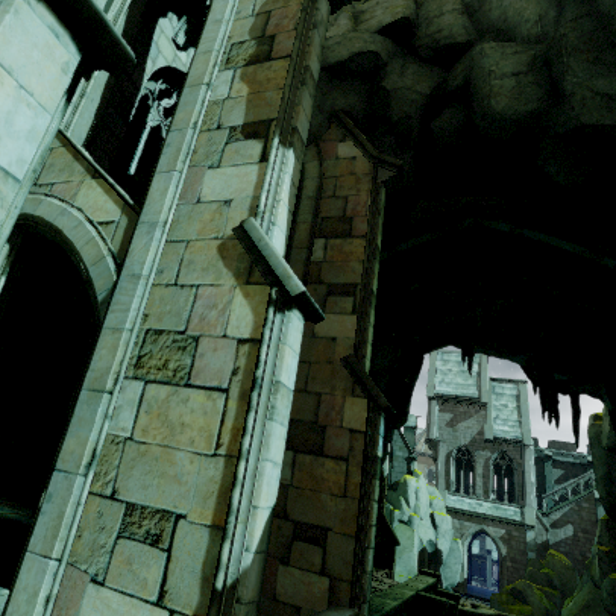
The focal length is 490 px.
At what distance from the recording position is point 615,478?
28680 millimetres

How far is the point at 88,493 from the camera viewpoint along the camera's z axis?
18.2 ft

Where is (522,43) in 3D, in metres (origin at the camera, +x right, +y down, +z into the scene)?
(5.50, -6.95, 12.83)

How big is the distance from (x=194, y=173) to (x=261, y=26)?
3.15 meters

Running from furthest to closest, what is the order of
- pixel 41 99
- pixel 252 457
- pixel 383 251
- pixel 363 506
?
1. pixel 383 251
2. pixel 363 506
3. pixel 252 457
4. pixel 41 99

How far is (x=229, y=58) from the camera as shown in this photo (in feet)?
25.9

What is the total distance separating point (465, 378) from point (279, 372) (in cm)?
4942

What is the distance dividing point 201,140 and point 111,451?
469 centimetres

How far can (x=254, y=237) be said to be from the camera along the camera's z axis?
610 cm

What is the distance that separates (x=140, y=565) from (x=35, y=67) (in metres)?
4.81

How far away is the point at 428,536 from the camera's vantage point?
1667 inches

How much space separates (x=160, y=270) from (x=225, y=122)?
2658 mm

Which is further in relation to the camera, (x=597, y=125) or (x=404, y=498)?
(x=404, y=498)

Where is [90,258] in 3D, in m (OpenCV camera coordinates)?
(-3.37, -0.77, 7.05)

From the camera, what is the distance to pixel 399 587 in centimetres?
1808

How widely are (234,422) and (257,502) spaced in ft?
2.68

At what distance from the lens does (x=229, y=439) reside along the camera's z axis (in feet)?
17.5

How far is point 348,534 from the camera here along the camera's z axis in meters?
10.2

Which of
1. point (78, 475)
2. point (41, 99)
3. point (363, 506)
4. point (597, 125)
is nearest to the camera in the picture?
point (41, 99)

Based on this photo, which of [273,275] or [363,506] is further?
[363,506]

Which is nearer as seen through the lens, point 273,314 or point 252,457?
point 252,457

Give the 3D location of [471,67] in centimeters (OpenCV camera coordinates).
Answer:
(444, -672, 1354)

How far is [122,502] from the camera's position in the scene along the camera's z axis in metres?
5.40
